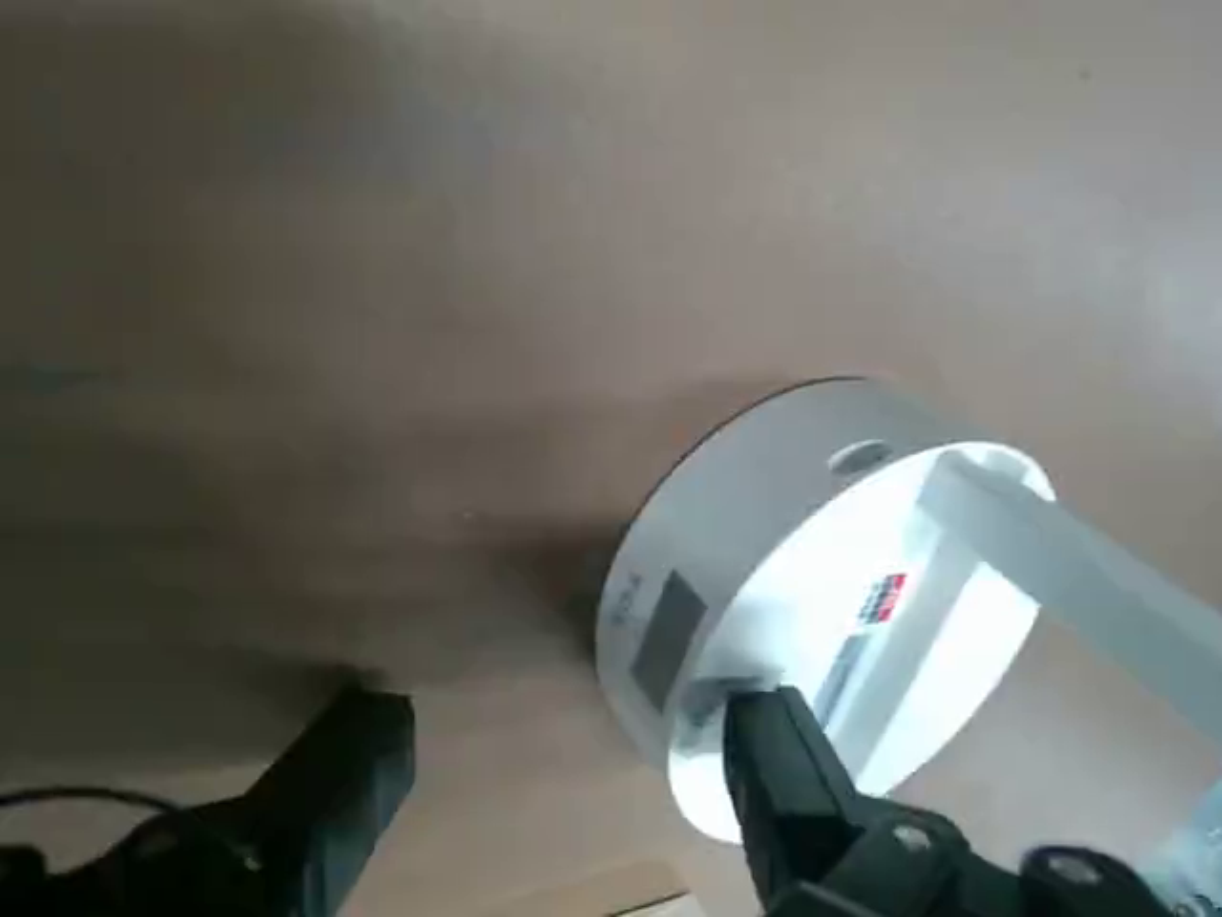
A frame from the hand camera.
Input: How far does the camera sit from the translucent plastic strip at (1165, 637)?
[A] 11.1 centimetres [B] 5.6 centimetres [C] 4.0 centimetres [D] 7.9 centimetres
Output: A
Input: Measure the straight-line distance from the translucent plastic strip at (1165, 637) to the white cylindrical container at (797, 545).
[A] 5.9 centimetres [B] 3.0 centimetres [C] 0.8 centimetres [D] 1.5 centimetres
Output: A
